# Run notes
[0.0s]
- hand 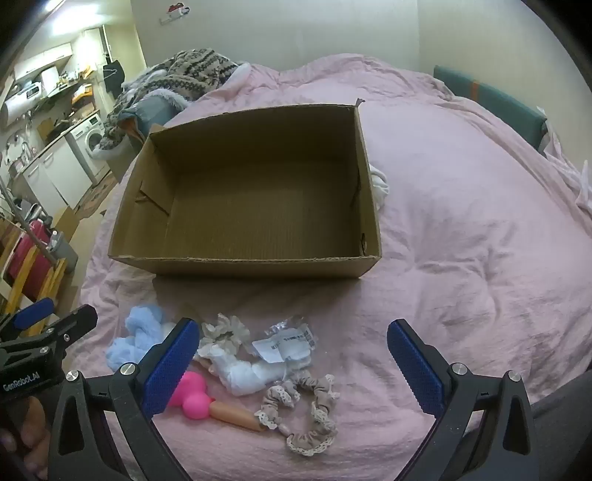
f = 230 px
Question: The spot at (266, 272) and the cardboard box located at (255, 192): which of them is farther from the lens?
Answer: It would be the cardboard box located at (255, 192).

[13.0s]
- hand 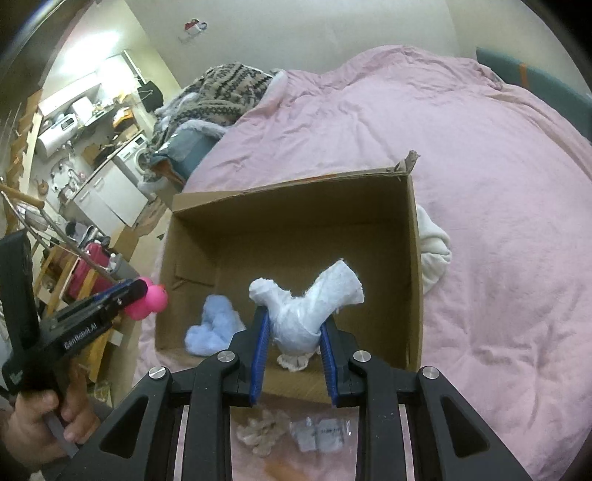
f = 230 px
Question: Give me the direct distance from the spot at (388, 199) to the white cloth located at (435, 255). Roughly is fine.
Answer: 10 cm

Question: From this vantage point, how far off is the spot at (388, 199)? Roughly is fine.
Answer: The spot at (388, 199) sits about 20 cm away.

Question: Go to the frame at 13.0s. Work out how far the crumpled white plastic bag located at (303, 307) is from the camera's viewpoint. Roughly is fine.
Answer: I'd say 11 cm.

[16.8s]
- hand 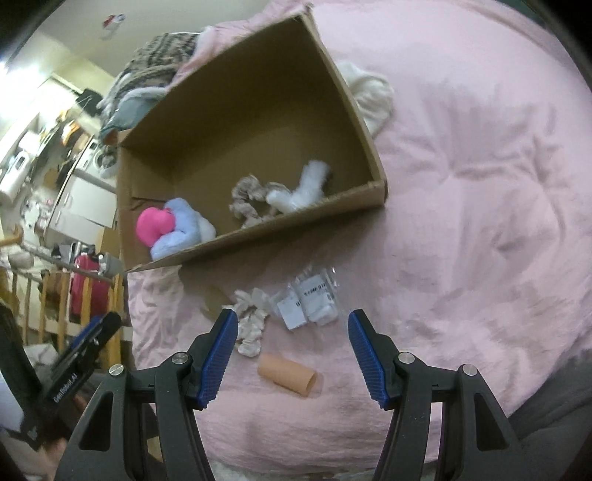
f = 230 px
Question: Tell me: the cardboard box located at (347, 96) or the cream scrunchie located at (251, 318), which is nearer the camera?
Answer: The closer one is the cardboard box.

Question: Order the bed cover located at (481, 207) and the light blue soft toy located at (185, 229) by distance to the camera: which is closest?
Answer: That would be the bed cover.

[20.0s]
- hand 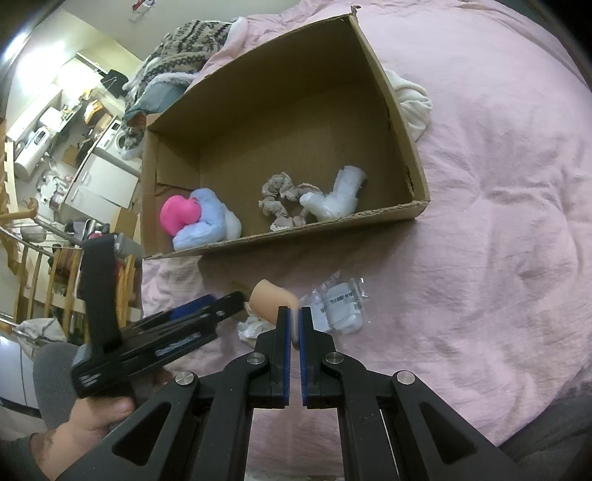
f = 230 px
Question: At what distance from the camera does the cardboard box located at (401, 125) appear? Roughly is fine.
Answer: 11 cm.

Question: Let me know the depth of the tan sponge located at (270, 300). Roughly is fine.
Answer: Looks like 13 cm.

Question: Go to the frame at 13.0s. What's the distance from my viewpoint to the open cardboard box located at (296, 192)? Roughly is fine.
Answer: About 21 cm.

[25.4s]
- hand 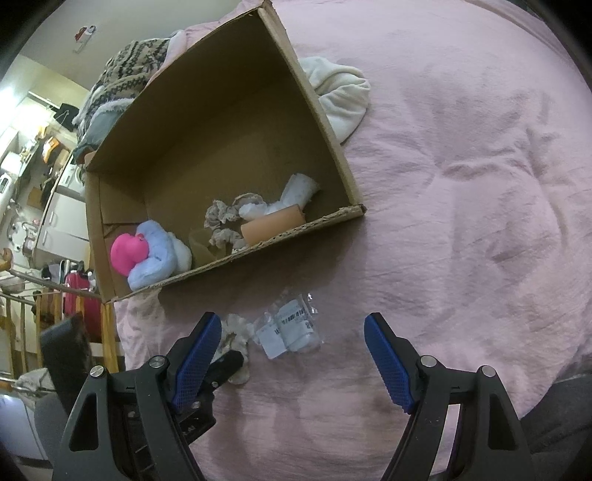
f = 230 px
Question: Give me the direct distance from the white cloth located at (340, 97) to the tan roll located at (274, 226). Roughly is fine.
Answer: Looks like 15 cm.

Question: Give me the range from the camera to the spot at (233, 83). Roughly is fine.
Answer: About 18 cm from the camera.

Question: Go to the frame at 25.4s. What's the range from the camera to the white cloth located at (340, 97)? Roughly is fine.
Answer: The white cloth located at (340, 97) sits about 19 cm away.

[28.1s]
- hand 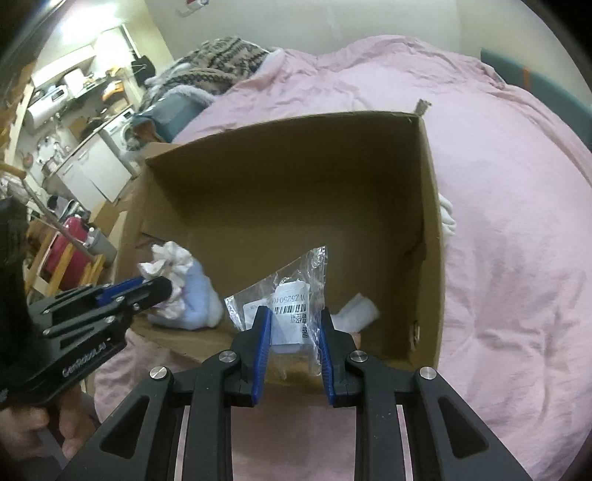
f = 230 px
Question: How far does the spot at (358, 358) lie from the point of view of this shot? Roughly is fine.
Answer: About 8 cm from the camera.

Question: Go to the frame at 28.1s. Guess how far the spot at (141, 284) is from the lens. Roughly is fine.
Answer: Roughly 14 cm.

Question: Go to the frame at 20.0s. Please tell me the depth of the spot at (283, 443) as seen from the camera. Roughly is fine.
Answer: Roughly 14 cm from the viewpoint.

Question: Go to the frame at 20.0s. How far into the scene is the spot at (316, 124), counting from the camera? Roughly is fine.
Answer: About 23 cm from the camera.

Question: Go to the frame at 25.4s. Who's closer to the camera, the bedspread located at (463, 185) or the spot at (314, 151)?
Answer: Closer: the bedspread located at (463, 185)

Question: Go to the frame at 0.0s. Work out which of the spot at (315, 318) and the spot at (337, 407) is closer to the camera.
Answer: The spot at (337, 407) is nearer.

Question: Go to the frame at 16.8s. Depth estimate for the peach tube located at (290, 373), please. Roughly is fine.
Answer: The depth is 17 cm.

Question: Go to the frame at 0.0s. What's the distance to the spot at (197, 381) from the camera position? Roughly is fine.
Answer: It's about 17 cm away.

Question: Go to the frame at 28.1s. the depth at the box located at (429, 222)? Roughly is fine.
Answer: Looks like 12 cm.

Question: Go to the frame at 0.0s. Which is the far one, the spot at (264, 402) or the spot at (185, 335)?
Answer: Probably the spot at (264, 402).

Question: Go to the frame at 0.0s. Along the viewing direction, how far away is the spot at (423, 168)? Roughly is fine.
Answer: The depth is 37 cm.

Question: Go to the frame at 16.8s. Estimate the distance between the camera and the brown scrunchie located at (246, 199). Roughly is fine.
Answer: Approximately 25 cm.

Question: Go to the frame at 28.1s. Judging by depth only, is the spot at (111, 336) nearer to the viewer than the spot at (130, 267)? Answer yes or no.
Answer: Yes

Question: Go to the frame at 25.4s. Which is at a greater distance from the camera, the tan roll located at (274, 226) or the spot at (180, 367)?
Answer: I think the tan roll located at (274, 226).

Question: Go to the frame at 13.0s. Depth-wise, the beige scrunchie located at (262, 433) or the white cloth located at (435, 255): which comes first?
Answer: The beige scrunchie sits closer.

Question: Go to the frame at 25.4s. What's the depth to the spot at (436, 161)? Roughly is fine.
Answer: It's 17 cm away.

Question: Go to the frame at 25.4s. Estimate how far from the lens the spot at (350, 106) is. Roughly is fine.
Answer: Depth: 19 cm.

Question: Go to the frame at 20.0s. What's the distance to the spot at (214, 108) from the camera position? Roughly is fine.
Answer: 23 cm, roughly.

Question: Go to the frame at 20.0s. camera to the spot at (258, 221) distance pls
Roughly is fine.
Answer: 26 cm from the camera.

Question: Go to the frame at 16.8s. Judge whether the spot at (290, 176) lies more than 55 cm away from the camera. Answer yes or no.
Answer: No

